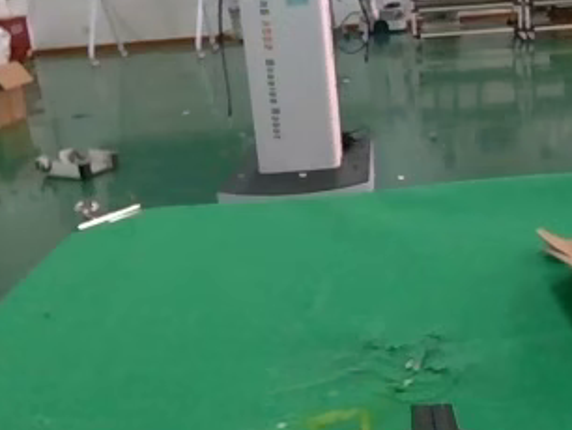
Q1. Compute the depth difference, point (434, 62) minus point (507, 94). Measure in m. A rough figure will do.
A1. Roughly 0.9 m.

Q2. How far apart are point (21, 96) and point (182, 8) in real space, point to point, in m? A rough figure will do.
A2. Roughly 2.0 m.

Q3. I need to know which of point (443, 161) and point (320, 268) is farther from the camera.
A3. Point (443, 161).

Q4. quick q: point (21, 96) farther from cam than point (182, 8)? True or false?
A4. False.

